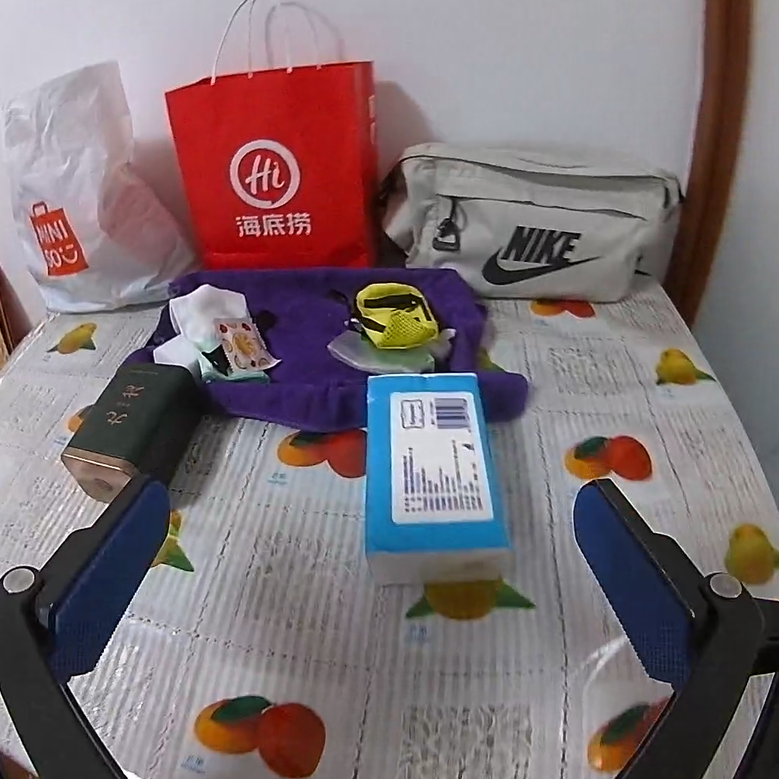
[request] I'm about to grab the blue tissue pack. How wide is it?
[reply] 3.4 inches.
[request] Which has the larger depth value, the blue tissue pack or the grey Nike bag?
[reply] The grey Nike bag.
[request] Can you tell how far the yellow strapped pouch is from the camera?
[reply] 16.9 inches.
